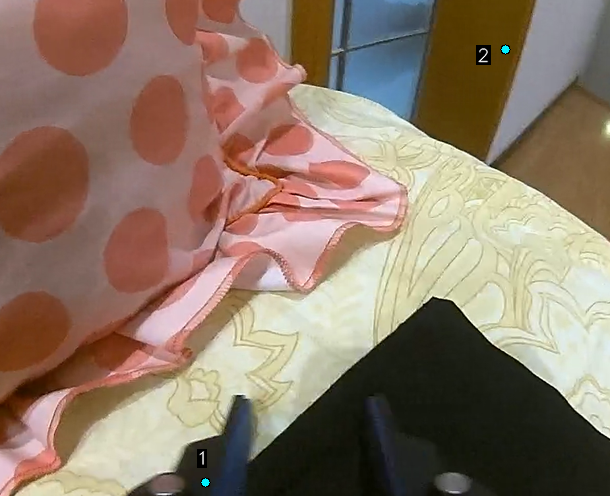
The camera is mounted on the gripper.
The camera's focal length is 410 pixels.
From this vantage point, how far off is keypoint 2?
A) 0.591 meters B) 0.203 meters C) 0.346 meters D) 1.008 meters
D) 1.008 meters
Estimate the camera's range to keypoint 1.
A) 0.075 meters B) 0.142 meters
A) 0.075 meters
